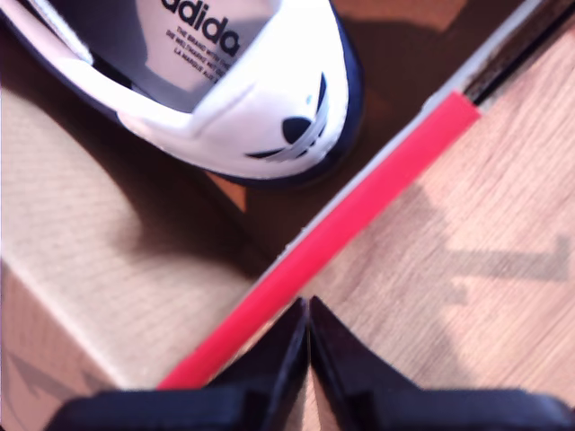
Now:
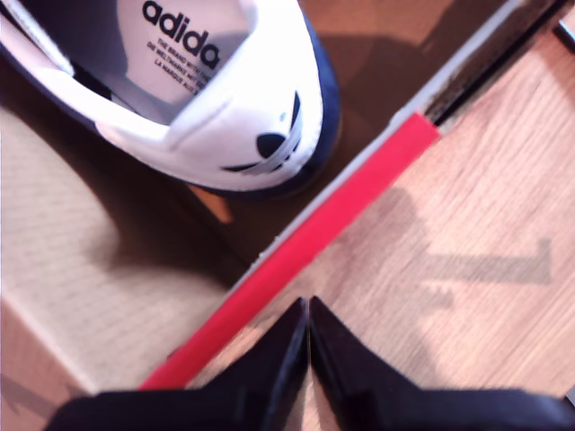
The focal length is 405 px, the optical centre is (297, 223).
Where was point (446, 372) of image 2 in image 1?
[468, 362]
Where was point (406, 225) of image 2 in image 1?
[431, 212]
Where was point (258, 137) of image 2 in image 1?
[283, 121]
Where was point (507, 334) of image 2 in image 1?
[533, 325]
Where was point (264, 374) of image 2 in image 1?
on the gripper
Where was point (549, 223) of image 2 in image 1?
out of view
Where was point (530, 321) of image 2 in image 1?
[558, 312]
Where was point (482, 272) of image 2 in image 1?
[509, 261]
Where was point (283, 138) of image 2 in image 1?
[309, 123]
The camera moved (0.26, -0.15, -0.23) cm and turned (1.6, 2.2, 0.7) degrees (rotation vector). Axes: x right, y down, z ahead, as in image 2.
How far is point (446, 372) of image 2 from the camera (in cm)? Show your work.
Same point in image 1: (468, 362)
Lens distortion: small
With the camera's turn undone = (468, 362) rotated by (-1.6, -2.2, -0.7) degrees = (453, 371)
Shift in x = 453 - 446 = 7 px, too small to triangulate
Depth ~ 18.1 cm
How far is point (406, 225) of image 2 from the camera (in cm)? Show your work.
Same point in image 1: (431, 212)
Lens distortion: small
With the camera's turn undone = (431, 212) rotated by (-1.6, -2.2, -0.7) degrees = (414, 222)
Shift in x = 414 - 406 = 8 px, too small to triangulate
Depth ~ 18.1 cm
